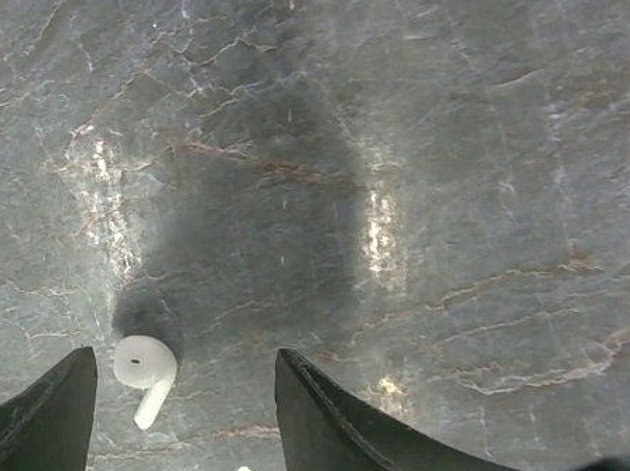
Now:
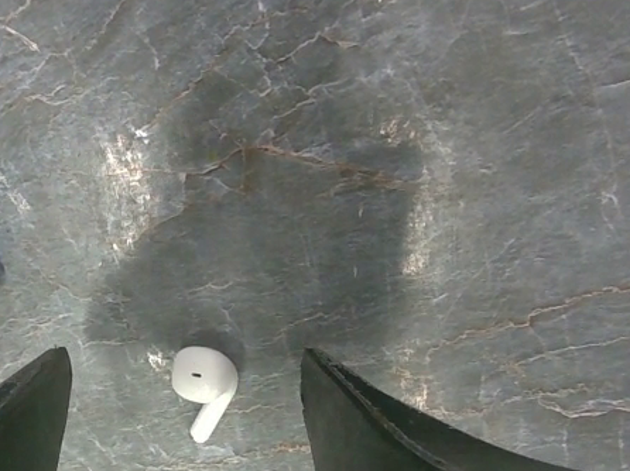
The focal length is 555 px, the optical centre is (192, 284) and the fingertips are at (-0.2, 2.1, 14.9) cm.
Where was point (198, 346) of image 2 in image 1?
[138, 335]
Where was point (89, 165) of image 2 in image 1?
[31, 164]
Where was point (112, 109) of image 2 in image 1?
[50, 110]
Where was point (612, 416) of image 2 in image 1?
[523, 392]
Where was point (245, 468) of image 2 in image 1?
[189, 454]
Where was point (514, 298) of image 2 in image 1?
[428, 282]
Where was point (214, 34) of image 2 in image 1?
[142, 39]
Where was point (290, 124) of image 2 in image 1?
[216, 123]
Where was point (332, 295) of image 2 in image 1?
[262, 283]
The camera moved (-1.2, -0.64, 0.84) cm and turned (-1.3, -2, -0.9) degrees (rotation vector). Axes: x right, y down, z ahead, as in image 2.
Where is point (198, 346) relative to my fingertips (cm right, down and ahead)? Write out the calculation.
Same point in image 1: (138, 335)
Lens distortion: small
With the camera's turn undone = (138, 335) rotated by (1.3, 2, 0.9) degrees = (157, 322)
Parallax in x = 157 - 198 = -41 px
Pixels from centre = 157 - 192 = -35 px
Depth = (focal length · move right - pixels from centre · move ahead) / parallax = (555 · (-1.2) - (-35) · 0.84) / (-41) = (-666 - (-29.4)) / (-41) = -636.6 / (-41) = 15.5 cm
Right of the camera = (x - centre x) · depth / focal length = (198 - 192) · 15.5 / 555 = 0.2 cm
Down from the camera = (y - centre y) · depth / focal length = (346 - 284) · 15.5 / 555 = 1.7 cm
Offset = (right, down, depth) - fingertips = (0.2, 1.7, 15.5) - (-0.2, 2.1, 14.9) = (0.4, -0.4, 0.6) cm
Between the fingers? maybe
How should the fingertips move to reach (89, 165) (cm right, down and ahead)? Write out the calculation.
Same point in image 1: (31, 164)
Lens distortion: small
With the camera's turn undone = (31, 164) rotated by (1.3, 2, 0.9) degrees = (53, 150)
Parallax in x = 53 - 89 = -36 px
Pixels from centre = 53 - 192 = -139 px
Depth = (focal length · move right - pixels from centre · move ahead) / parallax = (555 · (-1.2) - (-139) · 0.84) / (-36) = (-666 - (-116.76)) / (-36) = -549.24 / (-36) = 15.3 cm
Right of the camera = (x - centre x) · depth / focal length = (89 - 192) · 15.3 / 555 = -2.8 cm
Down from the camera = (y - centre y) · depth / focal length = (165 - 284) · 15.3 / 555 = -3.3 cm
Offset = (right, down, depth) - fingertips = (-2.8, -3.3, 15.3) - (-0.2, 2.1, 14.9) = (-2.6, -5.4, 0.4) cm
Between the fingers? no
